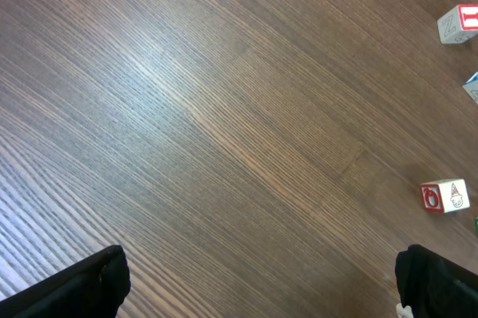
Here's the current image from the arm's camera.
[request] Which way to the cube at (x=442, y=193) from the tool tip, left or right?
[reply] Right
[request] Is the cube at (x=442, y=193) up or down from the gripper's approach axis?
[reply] Down
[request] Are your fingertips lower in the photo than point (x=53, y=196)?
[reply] Yes
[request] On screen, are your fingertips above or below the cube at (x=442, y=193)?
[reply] Below
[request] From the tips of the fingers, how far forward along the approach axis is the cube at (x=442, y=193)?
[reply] Approximately 171 millimeters
